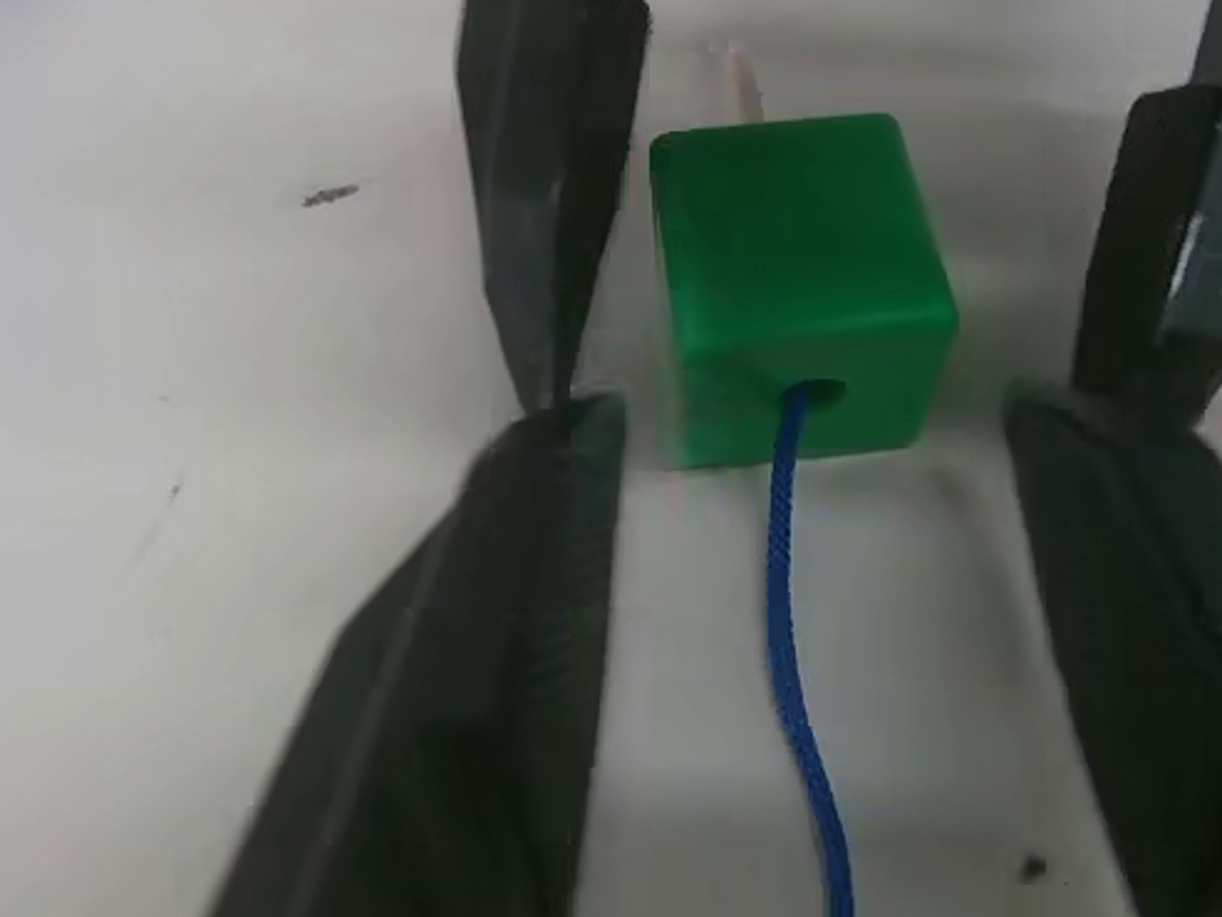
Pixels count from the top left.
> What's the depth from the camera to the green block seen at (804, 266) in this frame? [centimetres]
9.8
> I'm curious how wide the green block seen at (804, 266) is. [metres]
0.028
